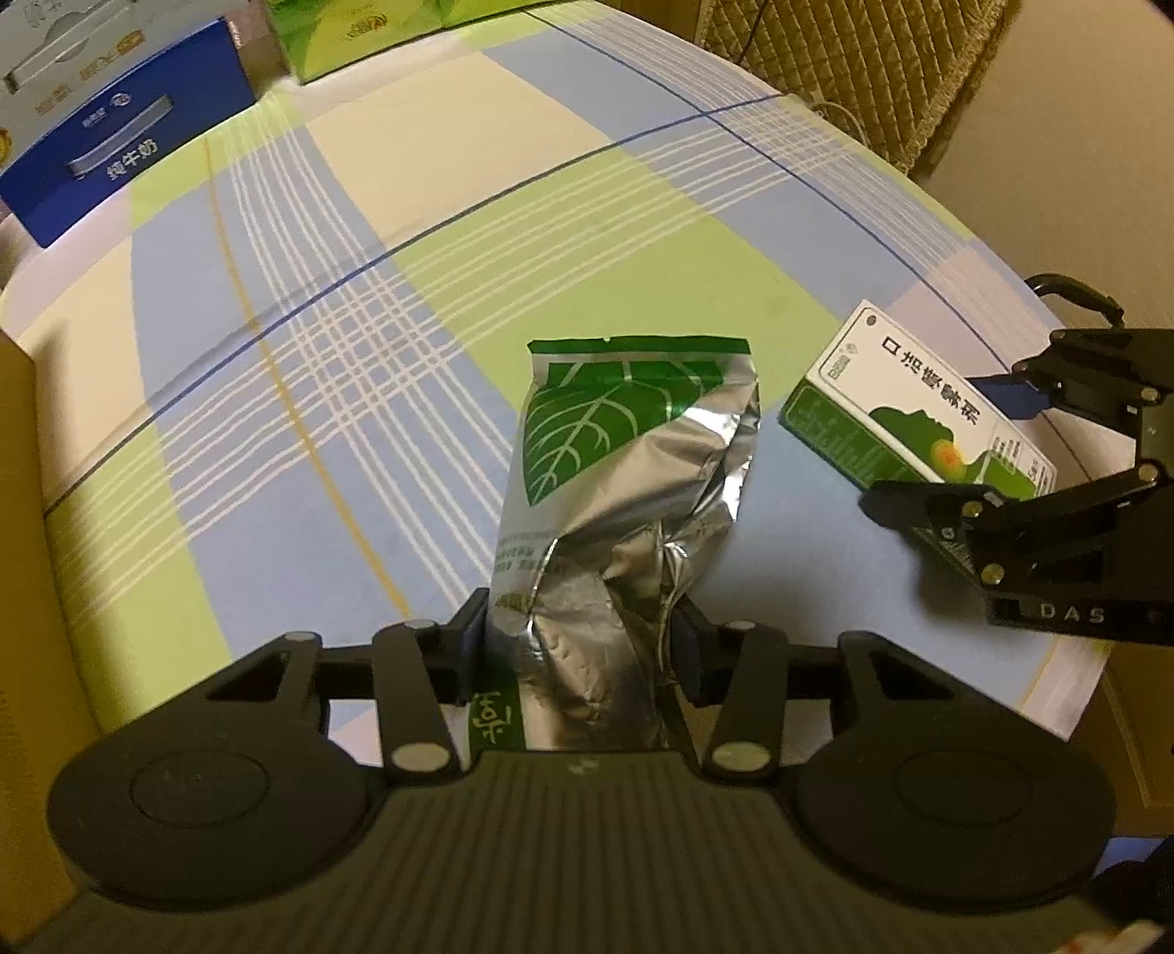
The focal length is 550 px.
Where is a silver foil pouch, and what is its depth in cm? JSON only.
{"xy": [633, 448], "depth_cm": 13.2}
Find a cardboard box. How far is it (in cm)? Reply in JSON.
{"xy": [189, 87], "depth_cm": 25.4}
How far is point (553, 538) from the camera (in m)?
0.120
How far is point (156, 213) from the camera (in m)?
0.258
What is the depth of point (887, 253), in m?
0.252
